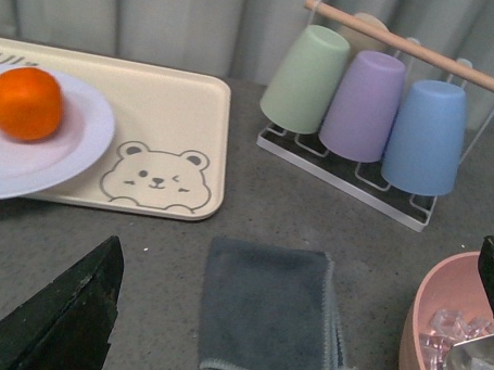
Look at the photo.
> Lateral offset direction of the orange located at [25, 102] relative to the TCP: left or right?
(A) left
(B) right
A
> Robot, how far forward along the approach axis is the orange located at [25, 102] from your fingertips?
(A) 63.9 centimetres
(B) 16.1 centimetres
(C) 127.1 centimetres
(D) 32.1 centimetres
D
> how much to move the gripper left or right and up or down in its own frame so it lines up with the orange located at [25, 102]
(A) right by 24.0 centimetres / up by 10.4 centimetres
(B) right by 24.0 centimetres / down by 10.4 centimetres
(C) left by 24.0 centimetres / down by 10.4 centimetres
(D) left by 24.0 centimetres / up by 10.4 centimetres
C
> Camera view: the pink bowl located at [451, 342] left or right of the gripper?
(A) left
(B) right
B
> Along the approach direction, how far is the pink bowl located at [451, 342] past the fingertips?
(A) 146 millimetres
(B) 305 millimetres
A
